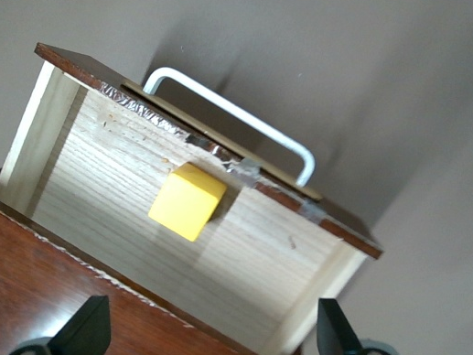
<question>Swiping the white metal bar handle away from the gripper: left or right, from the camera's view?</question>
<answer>left</answer>
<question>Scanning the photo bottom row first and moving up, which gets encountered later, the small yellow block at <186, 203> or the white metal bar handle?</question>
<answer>the white metal bar handle</answer>
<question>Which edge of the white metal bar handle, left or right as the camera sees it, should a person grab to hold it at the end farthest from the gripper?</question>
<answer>left</answer>
